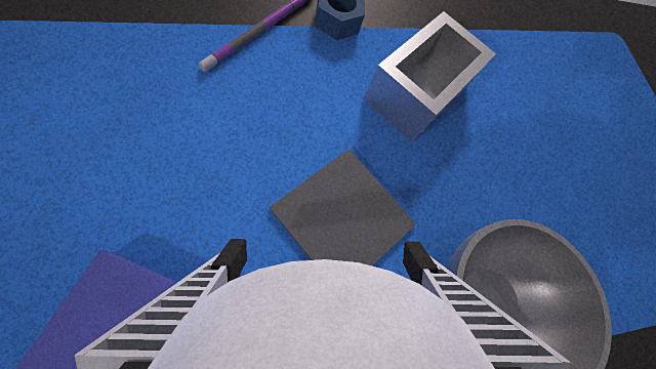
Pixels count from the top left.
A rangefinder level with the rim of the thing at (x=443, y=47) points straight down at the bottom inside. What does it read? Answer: about 1.2 in
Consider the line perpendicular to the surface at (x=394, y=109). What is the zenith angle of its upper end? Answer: about 90°
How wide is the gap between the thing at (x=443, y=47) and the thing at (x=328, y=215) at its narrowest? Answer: about 1.7 in
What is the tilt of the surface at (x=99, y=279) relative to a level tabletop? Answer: about 0°
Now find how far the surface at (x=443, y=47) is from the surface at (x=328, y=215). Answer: about 6.7 in
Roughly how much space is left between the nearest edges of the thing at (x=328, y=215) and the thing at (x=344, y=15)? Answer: about 4.1 in
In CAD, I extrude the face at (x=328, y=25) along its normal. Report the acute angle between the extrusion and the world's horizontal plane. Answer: about 0°
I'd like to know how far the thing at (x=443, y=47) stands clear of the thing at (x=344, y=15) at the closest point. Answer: about 1.9 in
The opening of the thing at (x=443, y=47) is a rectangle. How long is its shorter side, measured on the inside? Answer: about 1.4 in
